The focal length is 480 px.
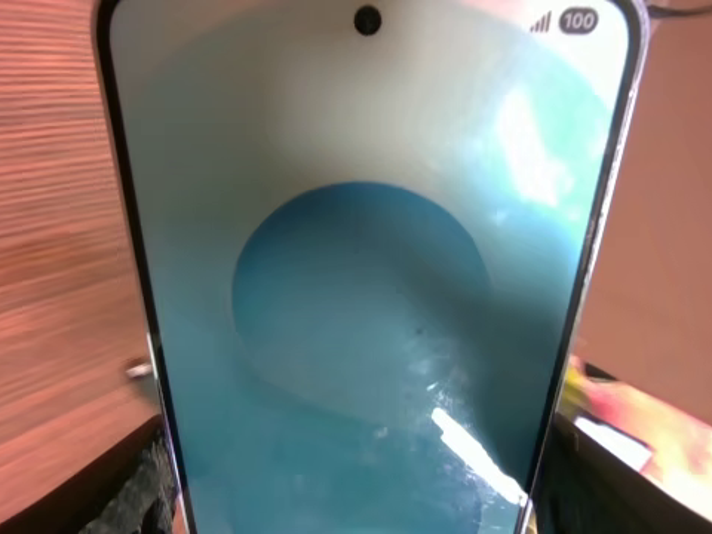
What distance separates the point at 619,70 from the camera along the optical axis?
6.4cm

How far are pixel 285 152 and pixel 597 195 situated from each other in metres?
0.047

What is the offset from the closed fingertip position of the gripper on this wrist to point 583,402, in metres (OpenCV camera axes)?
(1.167, 0.661, 2.352)

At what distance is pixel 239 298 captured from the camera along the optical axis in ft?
0.269

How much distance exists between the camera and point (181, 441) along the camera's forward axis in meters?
0.093

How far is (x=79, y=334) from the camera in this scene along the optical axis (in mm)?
203

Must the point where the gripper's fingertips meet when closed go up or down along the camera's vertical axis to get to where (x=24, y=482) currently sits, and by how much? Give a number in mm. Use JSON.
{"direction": "down", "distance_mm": 64}

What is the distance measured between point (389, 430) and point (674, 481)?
9.086ft

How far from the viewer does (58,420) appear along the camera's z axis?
0.704 feet

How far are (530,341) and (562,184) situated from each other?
28 millimetres

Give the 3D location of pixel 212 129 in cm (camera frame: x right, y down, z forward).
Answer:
(-2.2, -2.1, 7.3)

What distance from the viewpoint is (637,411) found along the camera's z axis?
2308 mm

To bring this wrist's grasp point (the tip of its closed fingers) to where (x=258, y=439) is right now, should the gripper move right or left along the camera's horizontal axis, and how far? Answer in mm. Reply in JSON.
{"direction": "left", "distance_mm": 18}

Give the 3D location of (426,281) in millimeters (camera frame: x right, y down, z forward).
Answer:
(12, 2, 79)

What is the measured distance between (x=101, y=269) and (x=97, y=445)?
4.04 inches

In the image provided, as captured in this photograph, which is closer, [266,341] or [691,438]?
[266,341]

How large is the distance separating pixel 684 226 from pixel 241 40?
2.601ft

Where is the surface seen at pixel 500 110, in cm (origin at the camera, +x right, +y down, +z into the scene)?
(2.1, -2.2, 6.9)

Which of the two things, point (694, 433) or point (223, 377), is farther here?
point (694, 433)

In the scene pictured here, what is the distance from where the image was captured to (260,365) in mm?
87

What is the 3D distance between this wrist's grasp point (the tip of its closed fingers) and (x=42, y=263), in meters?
0.145

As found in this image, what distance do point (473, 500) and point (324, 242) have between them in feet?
0.199

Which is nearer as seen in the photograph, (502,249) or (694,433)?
(502,249)

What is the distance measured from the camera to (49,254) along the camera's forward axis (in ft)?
0.581

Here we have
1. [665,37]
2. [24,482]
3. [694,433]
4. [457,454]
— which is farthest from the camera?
[694,433]

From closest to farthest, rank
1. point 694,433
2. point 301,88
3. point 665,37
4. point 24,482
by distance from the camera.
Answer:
point 301,88 < point 24,482 < point 665,37 < point 694,433

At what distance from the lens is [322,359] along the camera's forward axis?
86 millimetres
